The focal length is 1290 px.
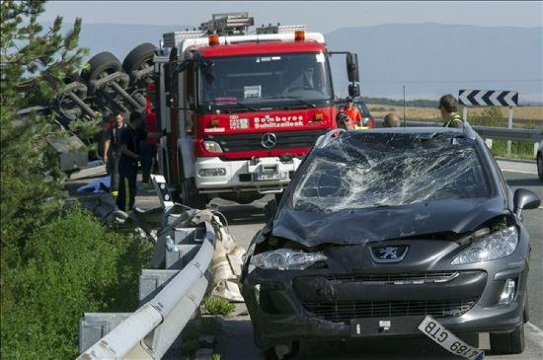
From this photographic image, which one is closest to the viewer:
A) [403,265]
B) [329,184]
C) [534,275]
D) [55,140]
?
[403,265]

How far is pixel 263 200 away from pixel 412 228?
14.7 meters

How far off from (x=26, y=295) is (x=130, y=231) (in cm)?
263

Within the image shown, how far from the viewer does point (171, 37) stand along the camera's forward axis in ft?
72.9

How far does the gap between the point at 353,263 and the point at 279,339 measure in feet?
2.23

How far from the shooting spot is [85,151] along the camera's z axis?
1536cm

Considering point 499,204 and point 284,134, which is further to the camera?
point 284,134

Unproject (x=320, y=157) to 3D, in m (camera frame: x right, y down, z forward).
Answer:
(0.38, -0.17, 9.80)

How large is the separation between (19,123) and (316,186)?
5876 mm

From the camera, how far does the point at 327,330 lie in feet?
26.1

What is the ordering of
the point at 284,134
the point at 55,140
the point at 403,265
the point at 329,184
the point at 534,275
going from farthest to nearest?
the point at 284,134 > the point at 55,140 > the point at 534,275 > the point at 329,184 > the point at 403,265

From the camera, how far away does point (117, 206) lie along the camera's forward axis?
19750mm

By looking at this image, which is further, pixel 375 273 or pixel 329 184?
pixel 329 184

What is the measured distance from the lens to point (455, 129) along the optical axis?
10.0 m

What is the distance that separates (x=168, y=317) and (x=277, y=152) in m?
11.5

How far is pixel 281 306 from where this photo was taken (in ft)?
26.5

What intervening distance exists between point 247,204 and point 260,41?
387 cm

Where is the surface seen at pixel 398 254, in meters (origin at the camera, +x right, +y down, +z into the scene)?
(0.79, 0.46, 7.96)

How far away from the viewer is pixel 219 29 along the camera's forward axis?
21016mm

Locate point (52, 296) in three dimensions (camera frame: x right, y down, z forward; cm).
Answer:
(-210, 113, 1237)

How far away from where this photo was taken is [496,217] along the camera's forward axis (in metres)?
8.27

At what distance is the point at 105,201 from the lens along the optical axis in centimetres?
1823

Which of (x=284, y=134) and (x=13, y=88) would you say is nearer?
(x=13, y=88)
